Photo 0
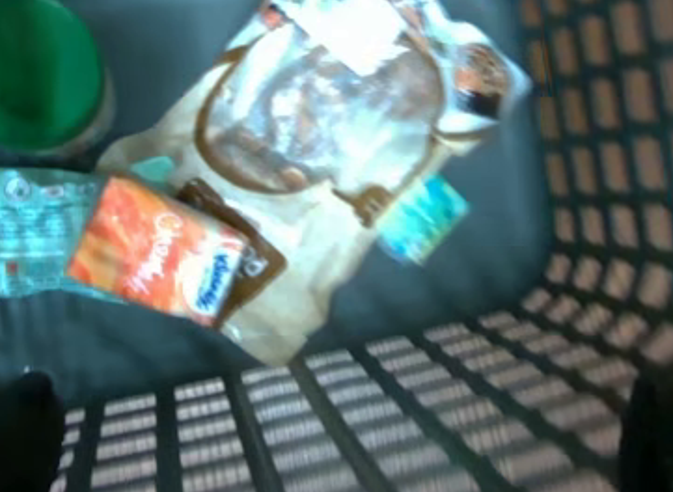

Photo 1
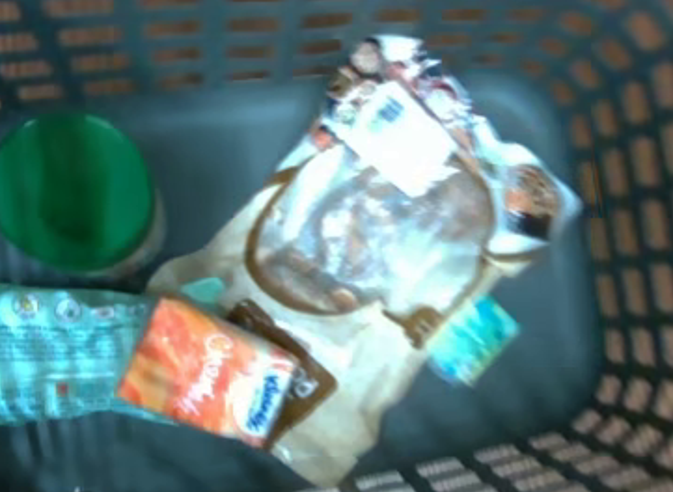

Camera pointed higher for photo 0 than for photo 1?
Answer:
no
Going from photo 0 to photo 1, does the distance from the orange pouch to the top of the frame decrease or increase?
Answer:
increase
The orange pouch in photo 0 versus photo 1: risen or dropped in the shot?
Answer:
risen
